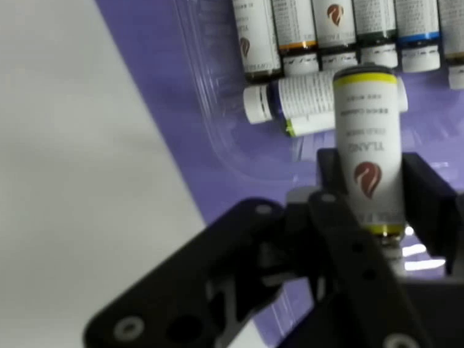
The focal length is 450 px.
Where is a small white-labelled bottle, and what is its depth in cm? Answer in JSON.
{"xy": [367, 118], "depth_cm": 16.1}
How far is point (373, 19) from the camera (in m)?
0.26
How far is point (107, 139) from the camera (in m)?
0.32
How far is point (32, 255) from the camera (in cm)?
34.7
